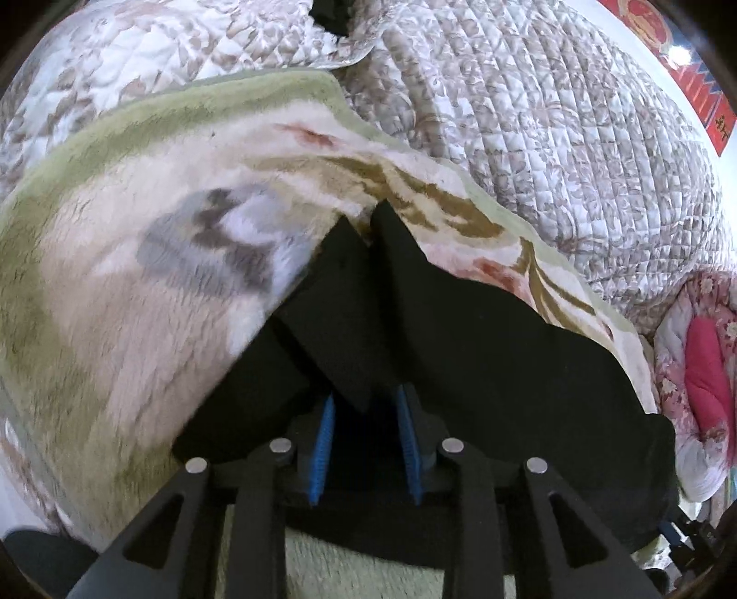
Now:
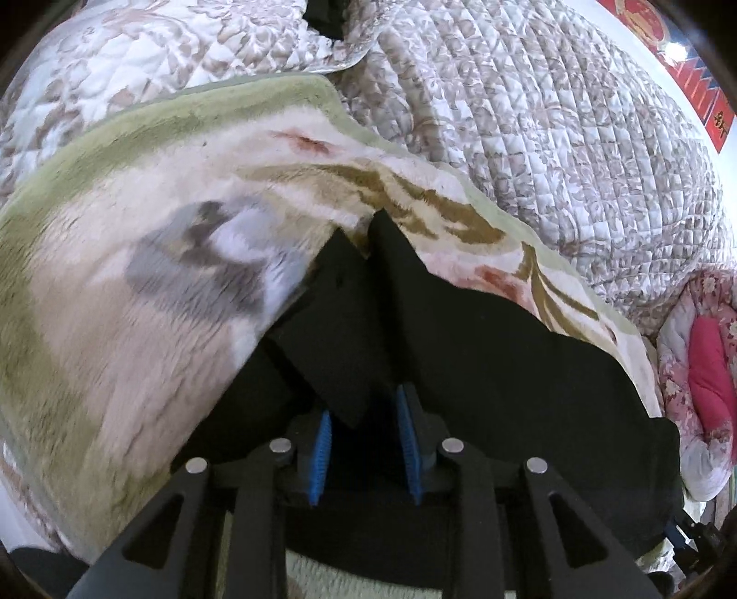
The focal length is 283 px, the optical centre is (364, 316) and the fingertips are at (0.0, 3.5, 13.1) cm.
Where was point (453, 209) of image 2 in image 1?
[453, 203]
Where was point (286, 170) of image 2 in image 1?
[292, 161]
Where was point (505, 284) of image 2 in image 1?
[502, 276]
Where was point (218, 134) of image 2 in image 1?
[226, 126]
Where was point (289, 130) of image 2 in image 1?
[295, 123]
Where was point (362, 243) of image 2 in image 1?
[365, 231]
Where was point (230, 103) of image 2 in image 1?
[238, 96]
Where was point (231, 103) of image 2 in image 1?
[239, 96]
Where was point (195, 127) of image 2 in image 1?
[204, 118]
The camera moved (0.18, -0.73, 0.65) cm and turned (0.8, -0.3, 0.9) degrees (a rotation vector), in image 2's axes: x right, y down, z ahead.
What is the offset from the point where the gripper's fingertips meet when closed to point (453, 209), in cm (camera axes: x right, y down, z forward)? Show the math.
Same point in image 1: (453, 203)
Lens distortion: small
Corrected for the turn = (453, 203) rotated by (-0.8, 0.3, -0.9) degrees = (452, 206)
Shift in y = 206 - 209 = -3 px, too small to triangulate
Estimated depth ≈ 27.9 cm
Right of the camera ≈ 9.7 cm
Down from the camera ≈ -11.5 cm
From the fingertips = (right, down, depth) - fingertips = (9.7, -11.5, 27.9) - (0.0, 3.5, 13.1) = (9.7, -15.0, 14.8) cm
If I closed now, would that point be between the fingertips? no
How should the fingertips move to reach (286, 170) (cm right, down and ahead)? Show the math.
Same point in image 1: (292, 161)
Lens distortion: too large to triangulate
Estimated depth ≈ 16.8 cm
Right of the camera ≈ -5.3 cm
Down from the camera ≈ -9.9 cm
From the fingertips = (right, down, depth) - fingertips = (-5.3, -9.9, 16.8) - (0.0, 3.5, 13.1) = (-5.3, -13.4, 3.7) cm
If I closed now, would that point be between the fingertips? no
